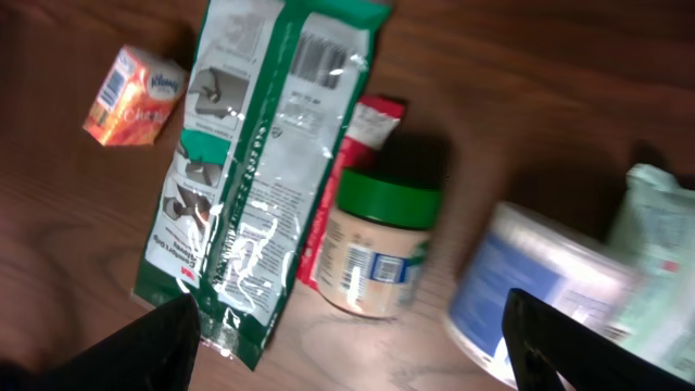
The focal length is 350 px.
In the photo, does the green lid near (399, 205) sit to the right or to the left of the fingertips?
=> right
Is the straight-line distance from the robot's fingertips to the round green-lidded jar near (382, 218) more than 65 mm?
=> yes
Does a forward translation of 200 mm carry the gripper's fingertips past the point level with the green lid near (399, 205)?
=> yes
